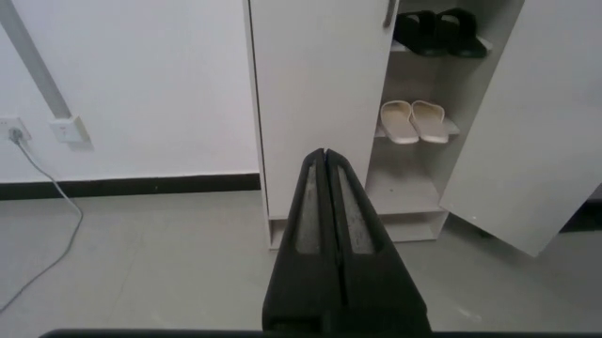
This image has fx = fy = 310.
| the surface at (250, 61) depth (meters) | 0.477 |
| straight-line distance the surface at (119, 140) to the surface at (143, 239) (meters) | 0.278 |
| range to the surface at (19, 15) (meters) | 0.644 |
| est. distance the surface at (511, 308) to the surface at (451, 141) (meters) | 0.412 |
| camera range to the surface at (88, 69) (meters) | 0.720 |
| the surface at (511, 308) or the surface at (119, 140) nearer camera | surface at (511, 308) |
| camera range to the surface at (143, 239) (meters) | 0.840 |
